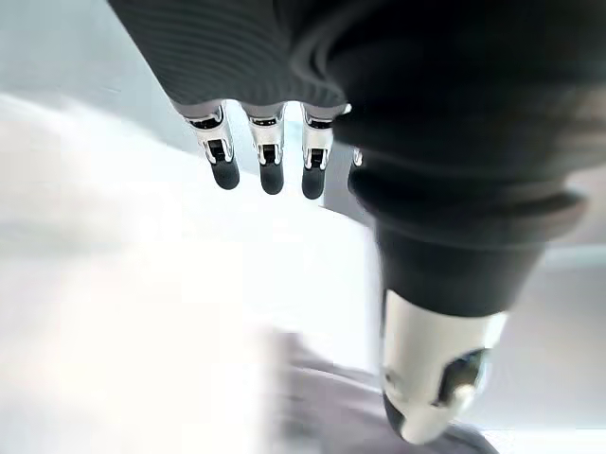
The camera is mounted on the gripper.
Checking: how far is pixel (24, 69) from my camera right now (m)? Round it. 0.20 m
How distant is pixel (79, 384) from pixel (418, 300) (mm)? 225 mm
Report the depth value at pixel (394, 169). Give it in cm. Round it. 6 cm
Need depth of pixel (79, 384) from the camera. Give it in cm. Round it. 19 cm
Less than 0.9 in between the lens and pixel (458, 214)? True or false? False
